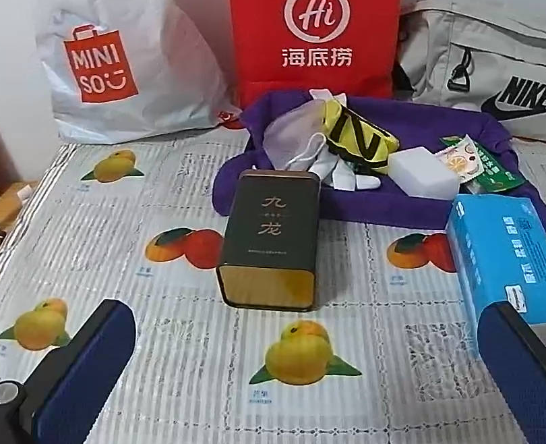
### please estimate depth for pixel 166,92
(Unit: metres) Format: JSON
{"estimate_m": 0.49}

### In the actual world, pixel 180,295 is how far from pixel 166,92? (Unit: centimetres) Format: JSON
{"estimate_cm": 26}

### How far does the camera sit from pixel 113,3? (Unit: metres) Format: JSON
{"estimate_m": 0.40}

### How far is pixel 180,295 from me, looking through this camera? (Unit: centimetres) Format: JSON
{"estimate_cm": 38}

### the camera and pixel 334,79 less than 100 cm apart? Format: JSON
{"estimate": true}

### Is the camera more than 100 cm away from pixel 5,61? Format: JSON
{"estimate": false}

